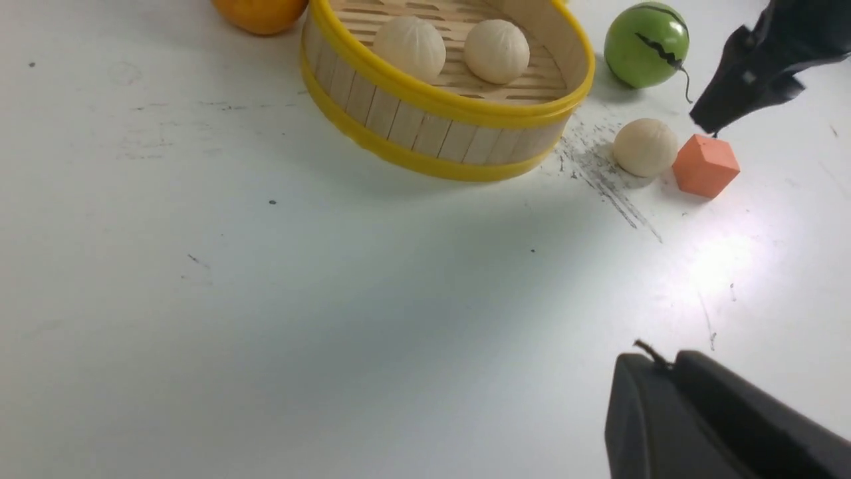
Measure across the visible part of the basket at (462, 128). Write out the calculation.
Real size ~ 20.7 cm
Opposite edges: (308, 90), (588, 90)
Size in the image = 588 - 308 = 280 px
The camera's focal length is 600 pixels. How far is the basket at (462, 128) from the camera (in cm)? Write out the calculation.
Depth = focal length * real size / size in the image = 600 * 20.7 / 280 = 44.4 cm
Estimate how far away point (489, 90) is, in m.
0.475
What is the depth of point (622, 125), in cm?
55.2
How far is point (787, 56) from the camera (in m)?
0.354
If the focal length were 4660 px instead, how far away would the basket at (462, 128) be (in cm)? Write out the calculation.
Depth = focal length * real size / size in the image = 4660 * 20.7 / 280 = 344.5 cm
